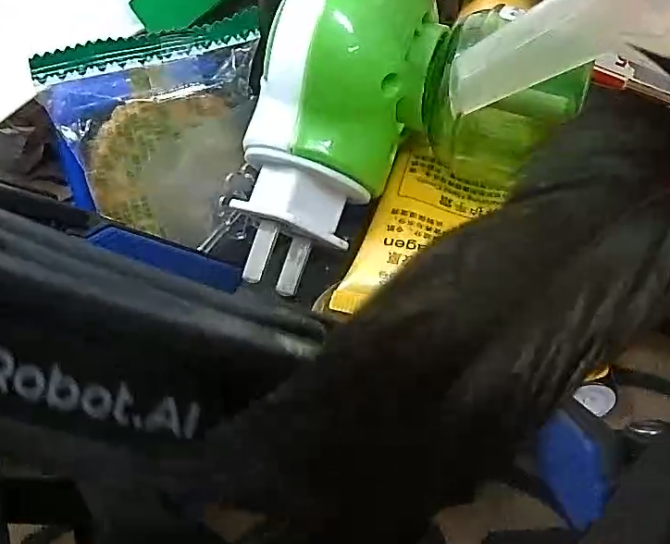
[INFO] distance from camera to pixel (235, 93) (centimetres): 18.1
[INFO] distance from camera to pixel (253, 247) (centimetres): 16.6
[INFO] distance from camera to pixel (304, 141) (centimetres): 15.3
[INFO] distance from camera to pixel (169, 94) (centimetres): 17.8
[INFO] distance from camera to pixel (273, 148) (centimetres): 15.7
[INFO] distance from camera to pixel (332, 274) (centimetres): 17.0
